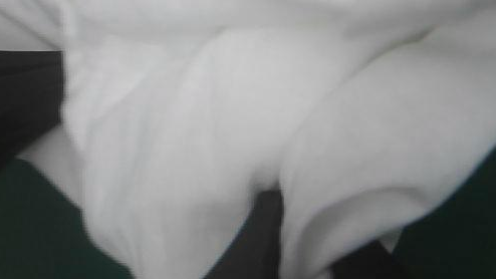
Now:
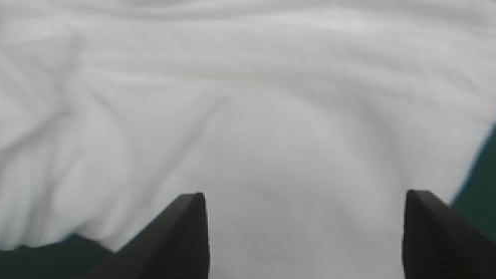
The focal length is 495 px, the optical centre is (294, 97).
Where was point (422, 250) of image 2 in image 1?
on the gripper
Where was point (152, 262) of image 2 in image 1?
on the gripper
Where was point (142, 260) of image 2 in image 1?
on the gripper
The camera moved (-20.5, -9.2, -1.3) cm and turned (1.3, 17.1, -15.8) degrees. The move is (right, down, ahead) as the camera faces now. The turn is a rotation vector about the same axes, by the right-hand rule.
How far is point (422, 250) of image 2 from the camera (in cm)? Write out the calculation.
Match in image 1: it moves with the camera, so can't triangulate
Depth by eye ≈ 10.5 cm
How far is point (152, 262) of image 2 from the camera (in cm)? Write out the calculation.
Match in image 1: it moves with the camera, so can't triangulate
Depth by eye ≈ 8.7 cm
